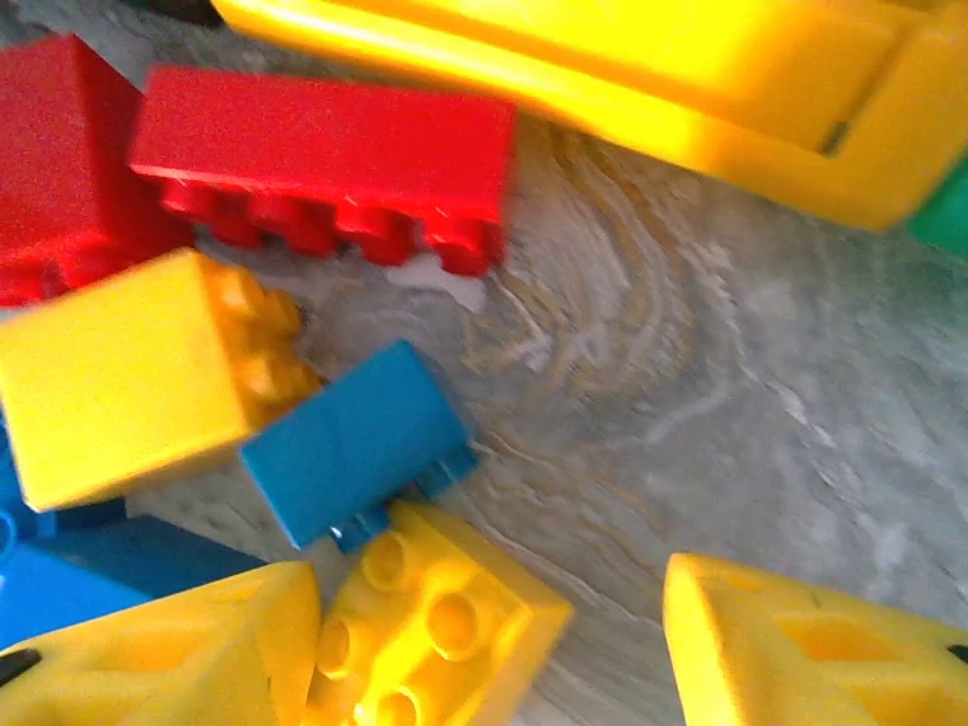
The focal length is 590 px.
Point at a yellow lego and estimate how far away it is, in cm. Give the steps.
Position in the image: (145, 371)
Edge pixels: (109, 279), (185, 462)
Size in pixels = sqrt((185 - 109)^2 + (462 - 279)^2) = 198 px
Real size ≈ 3.3 cm
Depth = focal length * real size / size in pixels = 590 * 3.3 / 198 = 9.8 cm
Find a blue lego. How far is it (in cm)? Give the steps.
Position in the image: (381, 431)
Edge pixels: (274, 511), (445, 399)
Size in pixels = sqrt((445 - 274)^2 + (511 - 399)^2) = 204 px
Real size ≈ 3.2 cm
Depth = focal length * real size / size in pixels = 590 * 3.2 / 204 = 9.3 cm
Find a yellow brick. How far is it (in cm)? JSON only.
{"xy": [439, 636], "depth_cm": 9.3}
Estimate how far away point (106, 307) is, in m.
0.097
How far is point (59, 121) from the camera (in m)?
0.101
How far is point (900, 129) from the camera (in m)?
0.081
